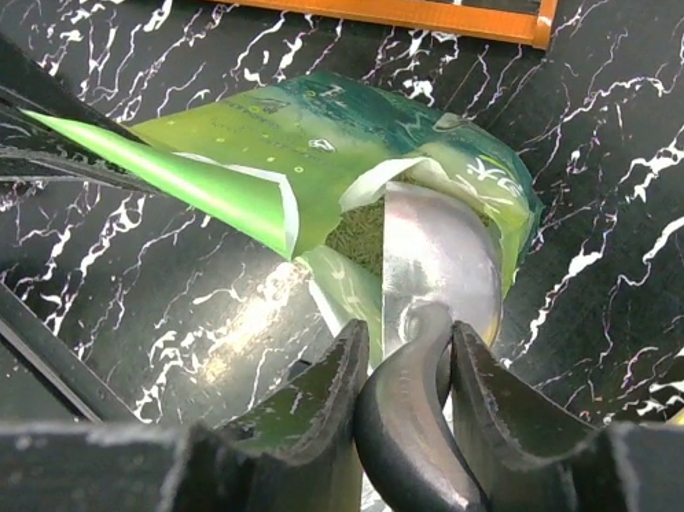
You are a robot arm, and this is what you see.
Please report the left/right offset of the orange rack at (328, 4) from the gripper. I need it in cm. Digits only. Count left as positive.
=> +7
From fingertips to the metal scoop at (442, 276), what's the distance, in cm? Digits only.
=> 3
How deep is the orange rack at (328, 4) relative to the fingertips, in the gripper's pointing direction, in cm? Digits only.
=> 36
